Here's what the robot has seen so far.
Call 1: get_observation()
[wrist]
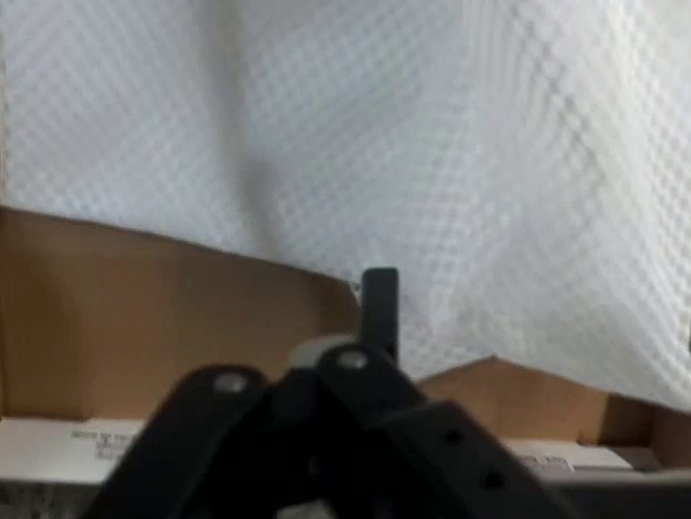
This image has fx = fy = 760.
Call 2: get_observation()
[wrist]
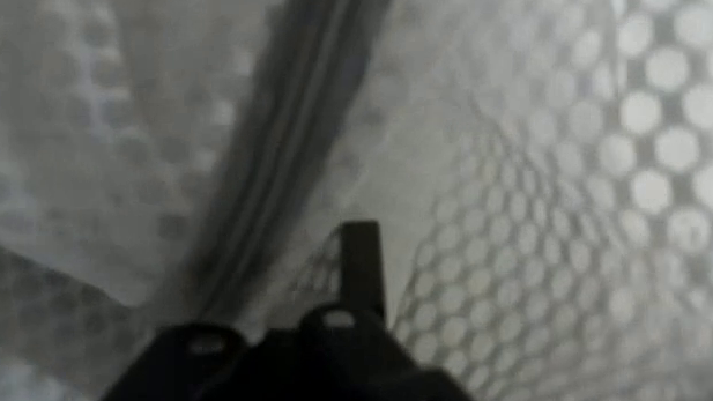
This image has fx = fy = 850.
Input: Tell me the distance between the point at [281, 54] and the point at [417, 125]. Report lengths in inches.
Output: approx. 0.9 inches
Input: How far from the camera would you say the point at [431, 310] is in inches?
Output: approx. 5.3 inches
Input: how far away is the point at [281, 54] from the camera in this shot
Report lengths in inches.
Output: approx. 5.1 inches
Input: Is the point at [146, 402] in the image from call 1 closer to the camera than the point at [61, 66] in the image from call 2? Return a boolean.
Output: false
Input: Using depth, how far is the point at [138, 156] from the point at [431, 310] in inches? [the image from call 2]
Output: approx. 2.1 inches
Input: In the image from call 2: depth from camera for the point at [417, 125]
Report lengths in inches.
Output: approx. 5.1 inches
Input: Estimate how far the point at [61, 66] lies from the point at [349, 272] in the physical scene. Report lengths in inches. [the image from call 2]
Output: approx. 2.2 inches
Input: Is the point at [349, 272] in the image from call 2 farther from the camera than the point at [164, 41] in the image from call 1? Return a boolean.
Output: false
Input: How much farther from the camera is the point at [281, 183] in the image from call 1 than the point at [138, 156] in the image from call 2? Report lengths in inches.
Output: 6.5 inches
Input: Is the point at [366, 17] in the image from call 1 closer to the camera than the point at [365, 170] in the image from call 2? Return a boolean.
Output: false
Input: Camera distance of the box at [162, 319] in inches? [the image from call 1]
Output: approx. 14.0 inches
